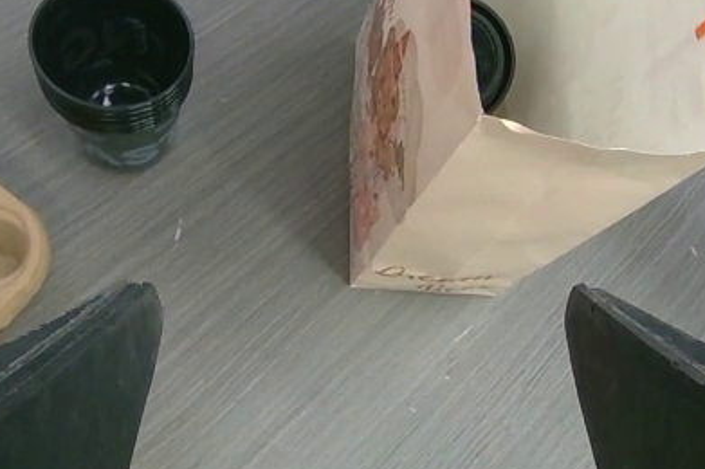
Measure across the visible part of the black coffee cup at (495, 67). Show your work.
True size ~ 6.3 cm
Edge pixels: (488, 6), (500, 102)
Apparent size = sqrt((500 - 488)**2 + (102 - 6)**2) = 97 px
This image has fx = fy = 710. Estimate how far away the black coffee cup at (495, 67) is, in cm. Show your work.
Depth = focal length * true size / apparent size = 710 * 6.3 / 97 = 46.1 cm
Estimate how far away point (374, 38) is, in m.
0.46
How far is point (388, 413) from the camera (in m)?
0.49
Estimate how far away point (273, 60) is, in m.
0.56
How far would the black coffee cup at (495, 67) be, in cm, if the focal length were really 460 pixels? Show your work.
Depth = focal length * true size / apparent size = 460 * 6.3 / 97 = 29.9 cm
